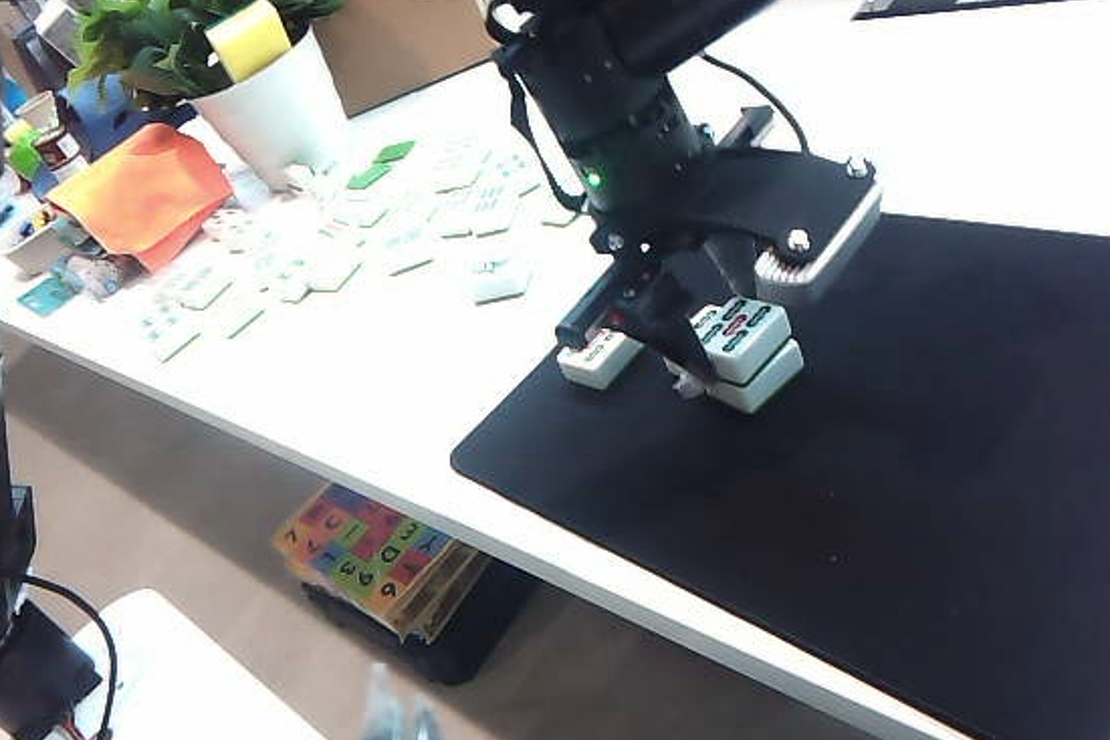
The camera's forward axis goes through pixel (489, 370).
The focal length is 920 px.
1. Please provide the camera-relative position of the potted plant as an (x, y, z) triple in millimetres, using the convention x right, y down, z forward.
(-215, -260, 957)
